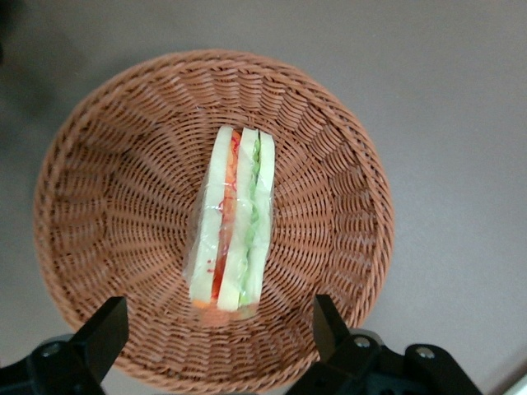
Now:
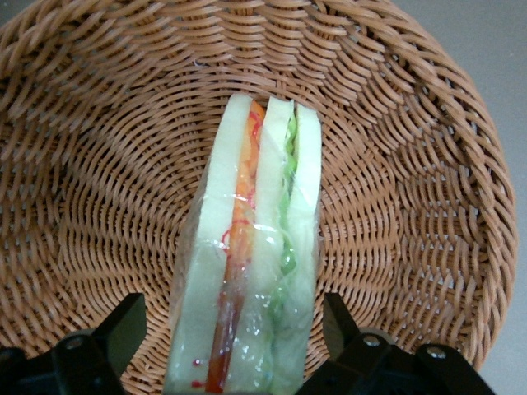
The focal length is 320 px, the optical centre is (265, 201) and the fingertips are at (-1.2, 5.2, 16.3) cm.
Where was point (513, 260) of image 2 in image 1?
[391, 221]
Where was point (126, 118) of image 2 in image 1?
[153, 142]
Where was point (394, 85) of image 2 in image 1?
[315, 119]
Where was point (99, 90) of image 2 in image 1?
[137, 125]
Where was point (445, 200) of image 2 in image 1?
[353, 187]
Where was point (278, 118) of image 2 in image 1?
[249, 140]
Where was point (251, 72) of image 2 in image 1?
[232, 111]
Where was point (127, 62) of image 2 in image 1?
[155, 109]
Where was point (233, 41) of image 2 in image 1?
[220, 95]
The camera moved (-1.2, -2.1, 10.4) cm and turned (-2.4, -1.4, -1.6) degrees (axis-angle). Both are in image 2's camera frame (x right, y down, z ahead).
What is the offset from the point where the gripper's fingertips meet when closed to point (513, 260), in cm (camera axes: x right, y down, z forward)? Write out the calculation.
Same point in image 1: (391, 221)
Lens distortion: small
Without the rotation = (391, 221) rotated by (2.4, 1.4, 1.6) degrees = (399, 211)
Disparity in x = 399 - 513 = -114 px
Pixels from centre = 399 - 265 = 134 px
Depth = (focal length * move right - pixels from centre * move ahead) / disparity = (320 * (-1.2) - 134 * 10.4) / (-114) = (-384 - 1393.6) / (-114) = -1777.6 / (-114) = 15.6 cm
Right of the camera = (x - centre x) * depth / focal length = (513 - 265) * 15.6 / 320 = 12.1 cm
Down from the camera = (y - centre y) * depth / focal length = (260 - 201) * 15.6 / 320 = 2.9 cm
Offset = (right, down, depth) - fingertips = (12.1, 2.9, 15.6) - (-1.2, 5.2, 16.3) = (13.3, -2.3, -0.7) cm
Would closing now pinch that exact spot? no
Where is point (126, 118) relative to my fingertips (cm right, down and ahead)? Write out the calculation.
Same point in image 1: (153, 142)
Lens distortion: small
Without the rotation = (153, 142) rotated by (2.4, 1.4, 1.6) degrees = (163, 126)
Disparity in x = 163 - 126 = 37 px
Pixels from centre = 163 - 265 = -102 px
Depth = (focal length * move right - pixels from centre * move ahead) / disparity = (320 * (-1.2) - (-102) * 10.4) / 37 = (-384 - (-1060.8)) / 37 = 676.8 / 37 = 18.3 cm
Right of the camera = (x - centre x) * depth / focal length = (126 - 265) * 18.3 / 320 = -7.9 cm
Down from the camera = (y - centre y) * depth / focal length = (118 - 201) * 18.3 / 320 = -4.7 cm
Offset = (right, down, depth) - fingertips = (-7.9, -4.7, 18.3) - (-1.2, 5.2, 16.3) = (-6.7, -9.9, 2.0) cm
Would closing now pinch that exact spot? no
